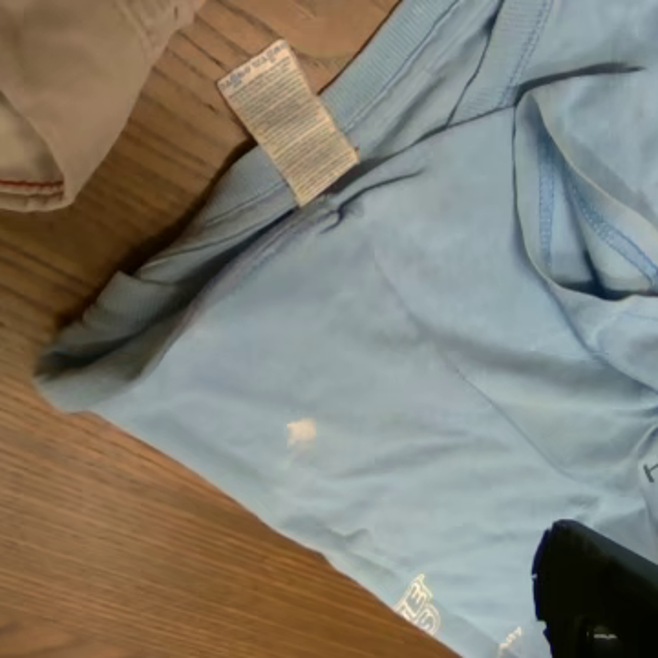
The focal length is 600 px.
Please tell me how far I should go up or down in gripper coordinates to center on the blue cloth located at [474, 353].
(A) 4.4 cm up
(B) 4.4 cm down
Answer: (B)
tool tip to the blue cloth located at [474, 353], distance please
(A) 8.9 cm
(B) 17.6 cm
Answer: (B)
